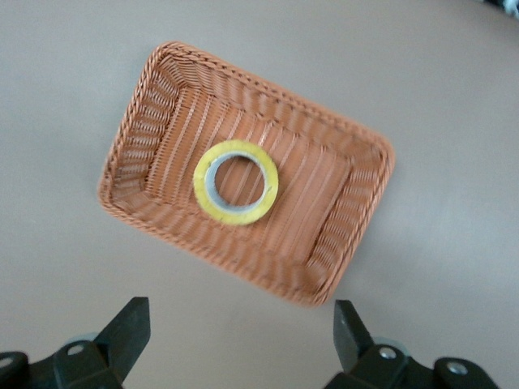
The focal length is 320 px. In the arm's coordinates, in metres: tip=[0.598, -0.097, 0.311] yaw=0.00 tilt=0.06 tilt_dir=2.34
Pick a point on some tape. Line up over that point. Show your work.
Tape: at (236, 217)
Going straight down, the gripper lands at: (263, 229)
Offset right in the picture ≈ -0.035 m
Offset up in the picture ≈ 0.025 m
Picture right, in the arm's axes = (cos(yaw), sin(yaw)) = (cos(0.00), sin(0.00)) = (1.000, 0.000)
Picture up, in the arm's axes = (-sin(yaw), cos(yaw)) = (0.000, 1.000)
Move = offset right × picture right + offset up × picture up = -0.035 × (1.000, 0.000) + 0.025 × (0.000, 1.000) = (-0.035, 0.025) m
New position = tip + move = (0.598, -0.097) + (-0.035, 0.025) = (0.563, -0.072) m
Length of the move = √((-0.035)² + 0.025²) = 0.043 m
Lined up to begin with (within 0.02 m)? 0.043 ≥ 0.02, so no
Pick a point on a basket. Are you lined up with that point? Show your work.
Basket: at (139, 154)
Going straight down, the gripper lands at: (263, 229)
Offset right in the picture ≈ -0.174 m
Offset up in the picture ≈ 0.114 m
Picture right, in the arm's axes = (cos(yaw), sin(yaw)) = (cos(0.00), sin(0.00)) = (1.000, 0.000)
Picture up, in the arm's axes = (-sin(yaw), cos(yaw)) = (0.000, 1.000)
Move = offset right × picture right + offset up × picture up = -0.174 × (1.000, 0.000) + 0.114 × (0.000, 1.000) = (-0.174, 0.114) m
New position = tip + move = (0.598, -0.097) + (-0.174, 0.114) = (0.424, 0.017) m
Length of the move = √((-0.174)² + 0.114²) = 0.208 m
Lined up (within 0.02 m)? 0.208 ≥ 0.02, so no
